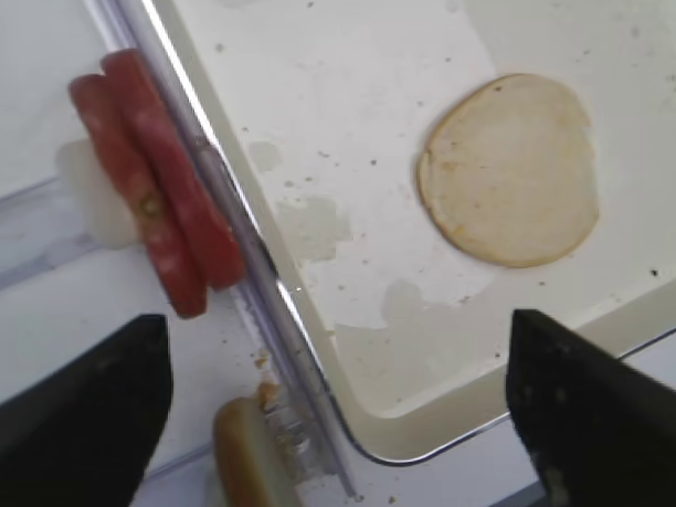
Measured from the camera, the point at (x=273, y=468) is 0.209m away.
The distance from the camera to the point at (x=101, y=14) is 0.219m.
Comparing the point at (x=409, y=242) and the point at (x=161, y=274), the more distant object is the point at (x=409, y=242).
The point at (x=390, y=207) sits 0.254m from the camera.
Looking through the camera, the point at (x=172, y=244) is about 0.184m away.
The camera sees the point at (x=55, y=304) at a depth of 0.236m.
